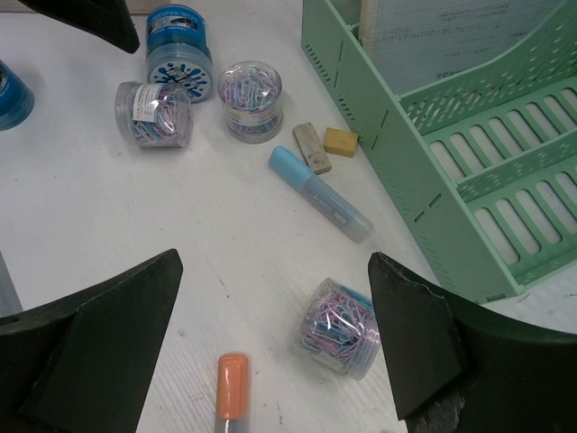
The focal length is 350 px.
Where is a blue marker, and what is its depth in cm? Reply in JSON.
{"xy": [285, 164], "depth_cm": 33.1}
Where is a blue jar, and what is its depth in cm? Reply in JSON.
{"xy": [178, 58], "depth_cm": 32.3}
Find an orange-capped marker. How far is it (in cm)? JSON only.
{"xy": [233, 385], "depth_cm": 26.7}
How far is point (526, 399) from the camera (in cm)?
5.7
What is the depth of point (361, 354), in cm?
24.4
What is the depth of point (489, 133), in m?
0.358
